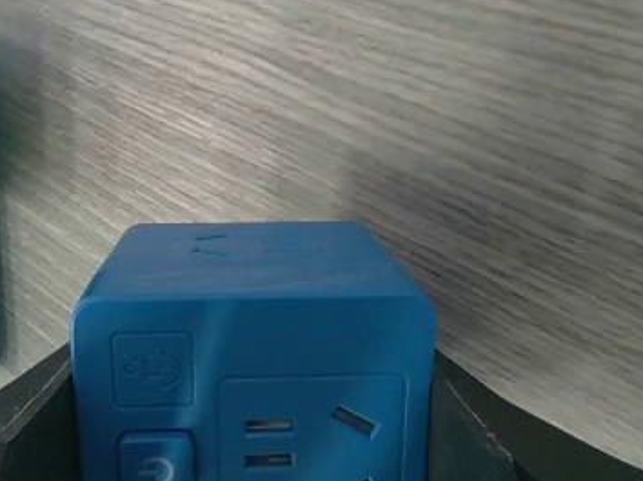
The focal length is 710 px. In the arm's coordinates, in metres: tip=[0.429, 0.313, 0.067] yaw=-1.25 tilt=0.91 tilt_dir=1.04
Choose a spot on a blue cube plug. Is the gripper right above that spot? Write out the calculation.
Blue cube plug: at (255, 358)
Going straight down, the gripper lands at: (380, 302)
Gap right in the image ≈ 0.024 m (as if seen from straight overhead; perspective puts the point's pixel left of the landing spot)
Gap up in the image ≈ 0.013 m (as if seen from straight overhead; perspective puts the point's pixel below the landing spot)
Image right, in the arm's axes = (cos(yaw), sin(yaw)) = (cos(-1.25), sin(-1.25)) = (0.315, -0.949)
Image up, in the arm's axes = (-sin(yaw), cos(yaw)) = (0.949, 0.315)
Move = gap right × image right + gap up × image up = 0.024 × (0.315, -0.949) + 0.013 × (0.949, 0.315) = (0.020, -0.019) m
Target = tip + move = (0.429, 0.313) + (0.020, -0.019) = (0.449, 0.294) m
Distance to move = √(0.020² + (-0.019)²) = 0.028 m
Lined up (within 0.02 m)? 0.028 ≥ 0.02, so no
